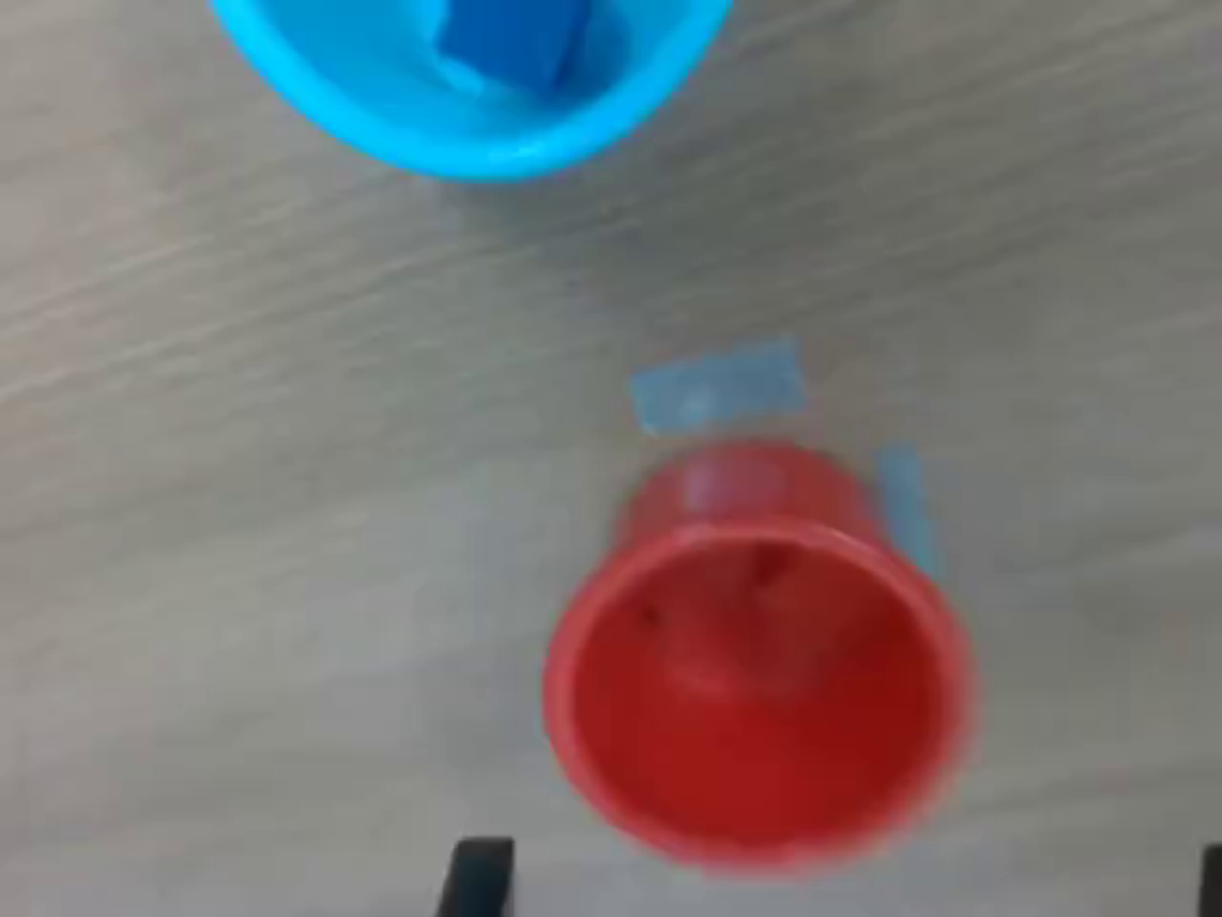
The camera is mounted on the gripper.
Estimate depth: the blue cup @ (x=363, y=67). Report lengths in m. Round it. 0.23 metres
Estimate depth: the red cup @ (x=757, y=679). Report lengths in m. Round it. 0.34 metres
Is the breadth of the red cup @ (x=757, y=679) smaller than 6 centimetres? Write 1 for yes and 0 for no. 0
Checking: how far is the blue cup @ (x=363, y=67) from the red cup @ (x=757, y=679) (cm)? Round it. 20 centimetres
